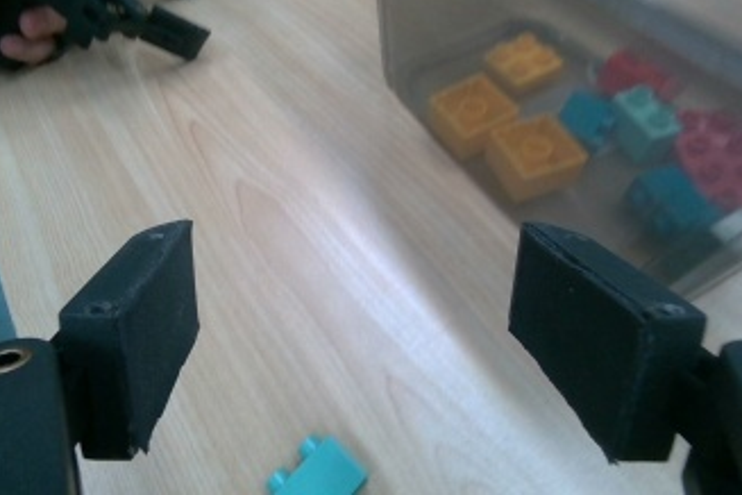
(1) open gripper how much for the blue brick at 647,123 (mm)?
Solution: About 21 mm.
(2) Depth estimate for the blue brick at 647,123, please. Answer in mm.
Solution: About 141 mm.
